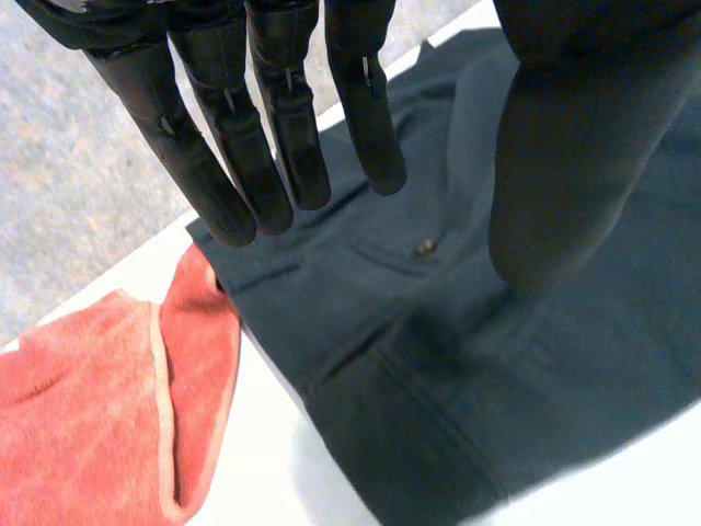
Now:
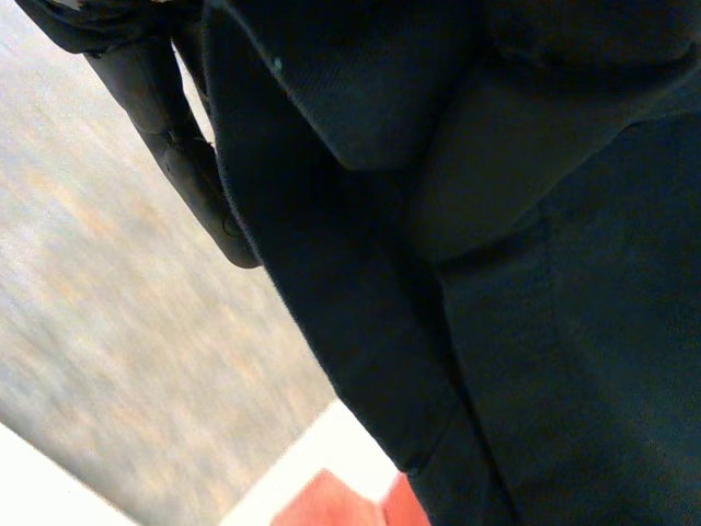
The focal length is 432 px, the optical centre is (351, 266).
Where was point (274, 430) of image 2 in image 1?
[69, 260]
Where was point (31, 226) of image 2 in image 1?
out of view
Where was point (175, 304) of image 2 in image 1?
out of view
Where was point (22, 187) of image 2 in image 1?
out of view
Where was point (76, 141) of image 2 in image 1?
out of view
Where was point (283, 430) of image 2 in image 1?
[81, 262]
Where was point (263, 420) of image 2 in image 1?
[54, 246]
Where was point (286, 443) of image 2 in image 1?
[84, 277]
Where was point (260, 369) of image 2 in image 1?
[52, 183]
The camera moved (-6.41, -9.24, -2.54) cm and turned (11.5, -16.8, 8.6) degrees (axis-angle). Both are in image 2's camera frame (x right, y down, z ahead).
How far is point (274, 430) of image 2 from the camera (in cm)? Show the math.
Same point in image 1: (69, 260)
Lens distortion: small
Corrected for the turn = (69, 260) rotated by (-11.5, 16.8, -8.6) degrees = (228, 372)
Shift in y = 372 − 430 = -58 px
Pixels from centre = 372 − 266 = 106 px
Depth = (focal length × move down − pixels from centre × move ahead) / shift = (432 × (-9.24) − 106 × (-2.54)) / (-58) = (-3991.68 − (-269.24)) / (-58) = -3722.44 / (-58) = 64.2 cm
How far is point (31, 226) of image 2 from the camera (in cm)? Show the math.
Same point in image 1: out of view, so can't triangulate
Estimated depth ≈ 50.1 cm
